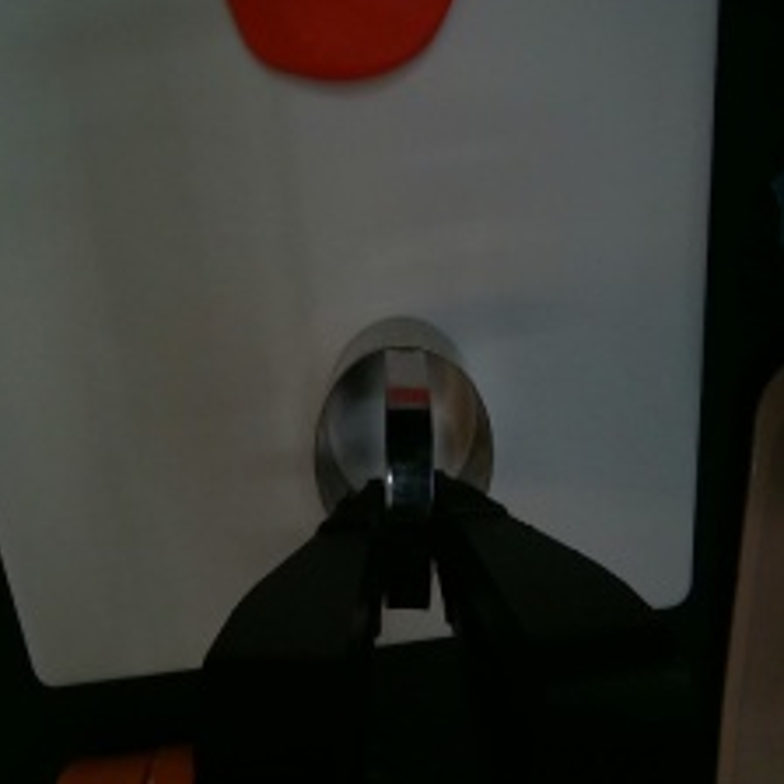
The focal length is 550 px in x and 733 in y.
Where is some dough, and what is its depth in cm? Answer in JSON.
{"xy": [337, 26], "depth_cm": 17.9}
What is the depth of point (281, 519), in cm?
22.4
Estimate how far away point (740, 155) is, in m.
0.191
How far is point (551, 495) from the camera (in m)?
0.220
